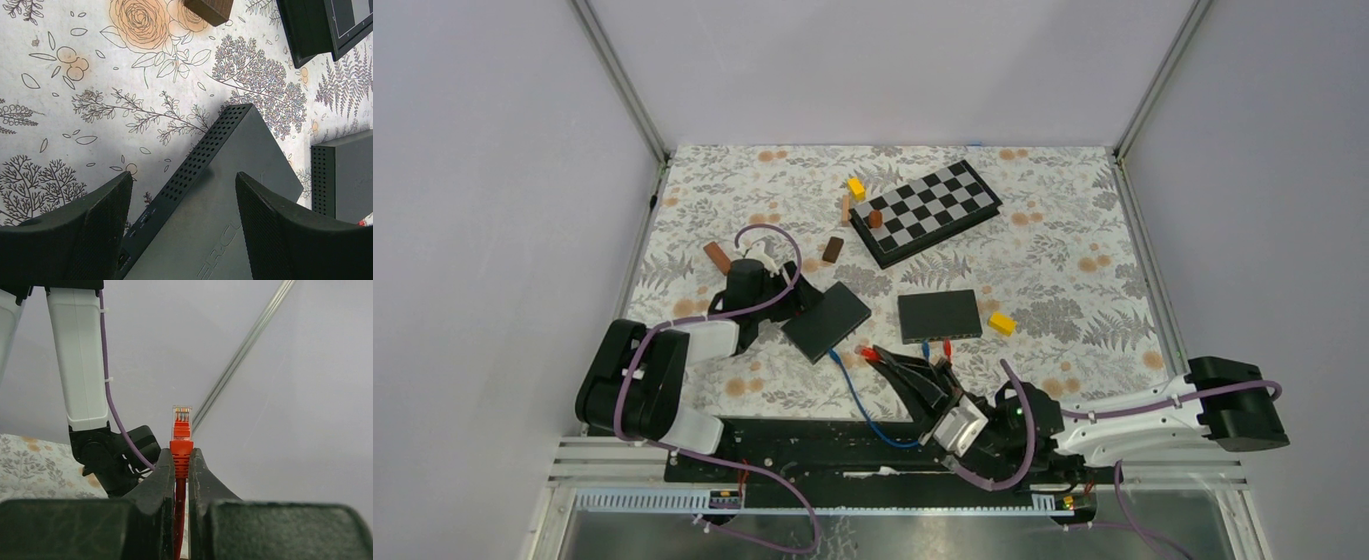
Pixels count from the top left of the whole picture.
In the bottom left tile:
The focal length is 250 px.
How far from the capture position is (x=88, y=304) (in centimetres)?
28.5

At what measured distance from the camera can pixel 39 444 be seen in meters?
0.641

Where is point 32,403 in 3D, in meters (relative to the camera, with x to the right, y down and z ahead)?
(-0.403, -0.042, 0.651)

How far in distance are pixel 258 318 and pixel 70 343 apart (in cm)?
80.9

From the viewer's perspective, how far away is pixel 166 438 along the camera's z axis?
3.327 feet

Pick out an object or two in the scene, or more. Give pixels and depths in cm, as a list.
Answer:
- red network plug (181, 437): 14.2 cm

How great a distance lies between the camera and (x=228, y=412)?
970 mm

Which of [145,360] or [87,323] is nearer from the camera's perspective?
[87,323]

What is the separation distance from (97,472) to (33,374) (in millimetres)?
384

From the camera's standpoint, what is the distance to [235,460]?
909mm

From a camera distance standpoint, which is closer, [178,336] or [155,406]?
[178,336]

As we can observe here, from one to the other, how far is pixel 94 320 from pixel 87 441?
6.47 inches

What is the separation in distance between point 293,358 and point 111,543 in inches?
36.39

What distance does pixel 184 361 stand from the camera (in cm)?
85.7

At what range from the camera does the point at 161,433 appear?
0.980 metres

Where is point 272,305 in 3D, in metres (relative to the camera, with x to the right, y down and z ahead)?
(0.313, -0.414, 0.915)

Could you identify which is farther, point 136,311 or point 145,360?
point 145,360

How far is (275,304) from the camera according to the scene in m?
0.912
